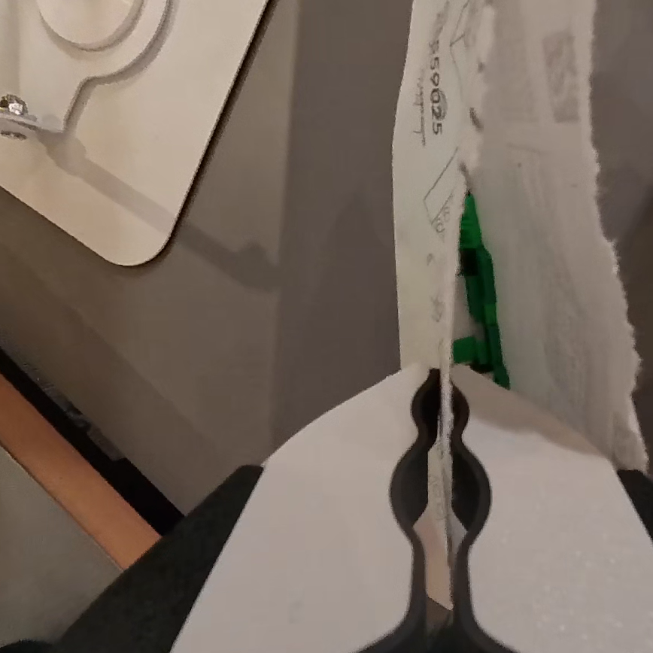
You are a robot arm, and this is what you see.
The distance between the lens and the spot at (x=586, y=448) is 9.2 centimetres.
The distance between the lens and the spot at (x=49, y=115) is 34.7 centimetres.
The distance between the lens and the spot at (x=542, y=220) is 10.1 centimetres.
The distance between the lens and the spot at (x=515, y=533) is 7.7 centimetres.
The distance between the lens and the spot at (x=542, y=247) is 10.3 centimetres.
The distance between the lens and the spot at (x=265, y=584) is 7.5 centimetres.
